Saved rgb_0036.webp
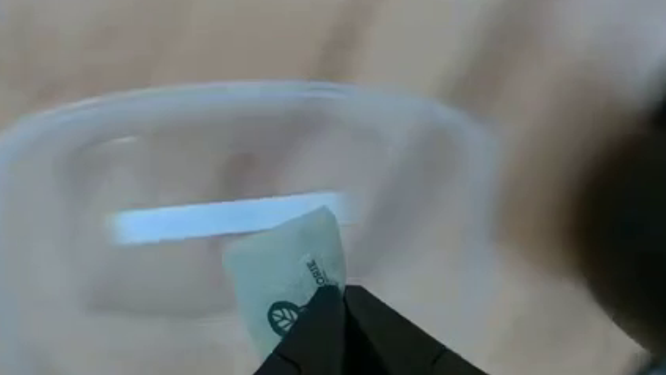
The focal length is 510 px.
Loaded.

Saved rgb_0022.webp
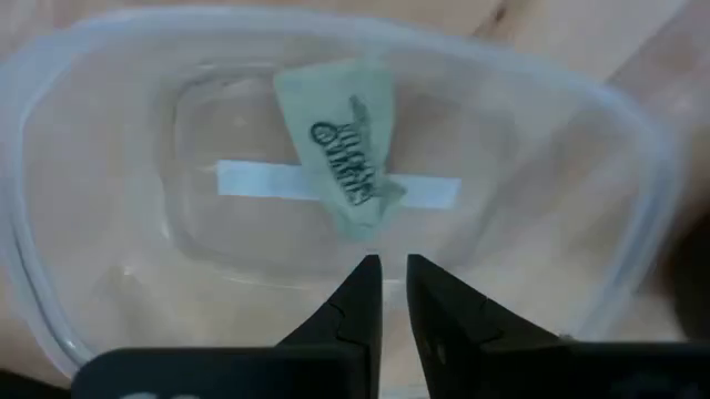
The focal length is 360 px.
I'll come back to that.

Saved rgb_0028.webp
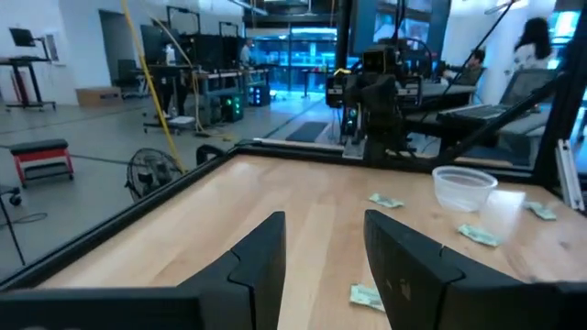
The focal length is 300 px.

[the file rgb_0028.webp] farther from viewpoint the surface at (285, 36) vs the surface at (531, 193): The surface at (285, 36).
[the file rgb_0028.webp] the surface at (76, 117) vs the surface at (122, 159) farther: The surface at (76, 117).
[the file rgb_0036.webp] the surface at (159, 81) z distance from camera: 16.5 cm.
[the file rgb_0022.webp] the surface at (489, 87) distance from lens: 11.6 cm.
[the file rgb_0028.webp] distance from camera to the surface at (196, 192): 56.2 cm.
